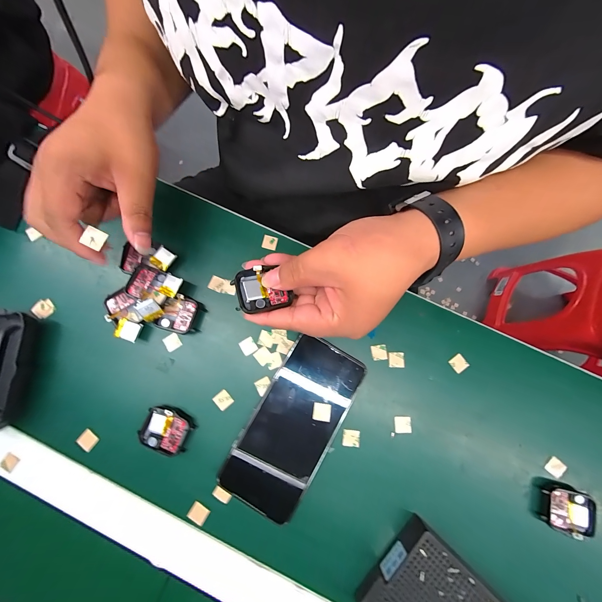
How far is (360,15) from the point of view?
134mm

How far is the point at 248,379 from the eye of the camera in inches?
10.62

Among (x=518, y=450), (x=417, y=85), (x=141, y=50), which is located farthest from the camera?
(x=518, y=450)

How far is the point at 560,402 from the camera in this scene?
0.272 meters

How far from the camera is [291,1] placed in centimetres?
14.1

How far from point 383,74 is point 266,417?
0.277 m

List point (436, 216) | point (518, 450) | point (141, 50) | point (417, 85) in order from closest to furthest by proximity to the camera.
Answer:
point (417, 85), point (436, 216), point (141, 50), point (518, 450)

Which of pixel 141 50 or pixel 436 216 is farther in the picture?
pixel 141 50

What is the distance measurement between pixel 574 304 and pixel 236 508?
0.894 meters

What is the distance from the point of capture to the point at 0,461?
25.2 cm

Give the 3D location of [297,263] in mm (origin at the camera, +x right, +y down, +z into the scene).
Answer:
(-3, -27, 189)

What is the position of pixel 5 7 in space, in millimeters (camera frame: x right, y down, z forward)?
(-633, -629, 558)

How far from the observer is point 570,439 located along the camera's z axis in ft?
0.868

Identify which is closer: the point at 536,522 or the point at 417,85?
the point at 417,85

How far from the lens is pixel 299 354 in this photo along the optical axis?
264 millimetres

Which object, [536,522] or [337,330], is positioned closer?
[337,330]

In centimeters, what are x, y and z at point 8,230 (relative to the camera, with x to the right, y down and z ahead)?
(-32.9, -7.9, 29.3)

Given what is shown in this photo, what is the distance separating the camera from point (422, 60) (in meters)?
0.139

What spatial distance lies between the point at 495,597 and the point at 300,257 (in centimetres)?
33.2

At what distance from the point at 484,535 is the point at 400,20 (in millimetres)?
398

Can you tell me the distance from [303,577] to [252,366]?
0.641 ft

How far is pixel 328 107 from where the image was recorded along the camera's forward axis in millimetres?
182

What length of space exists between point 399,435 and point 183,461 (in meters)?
0.216
